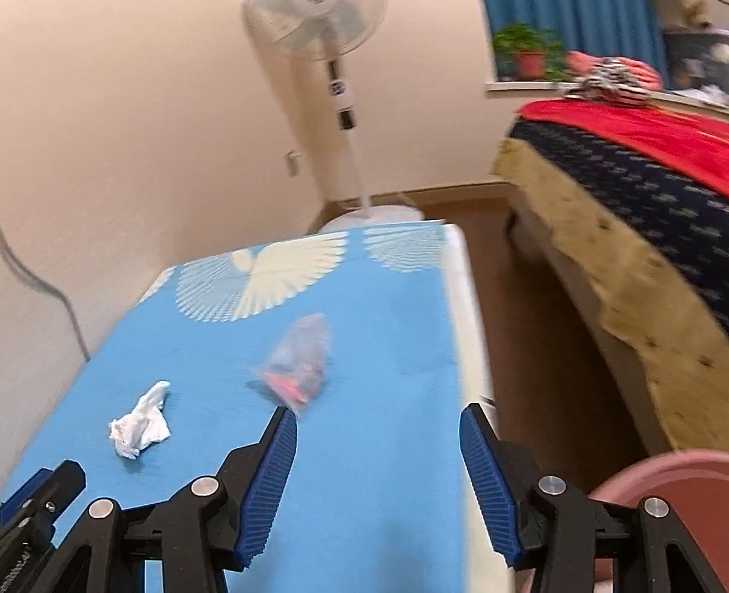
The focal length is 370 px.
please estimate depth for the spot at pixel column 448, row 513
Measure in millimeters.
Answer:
The depth is 168 mm.
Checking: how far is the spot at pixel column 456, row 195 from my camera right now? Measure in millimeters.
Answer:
It's about 1527 mm away.
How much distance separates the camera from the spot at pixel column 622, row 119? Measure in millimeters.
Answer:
Around 478 mm.
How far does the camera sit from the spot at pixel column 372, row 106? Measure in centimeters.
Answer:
Close to 133.3 cm.
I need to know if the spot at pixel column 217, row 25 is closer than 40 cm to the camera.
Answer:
no
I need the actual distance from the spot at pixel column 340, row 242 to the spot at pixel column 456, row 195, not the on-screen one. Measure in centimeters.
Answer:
About 116.9 cm apart.
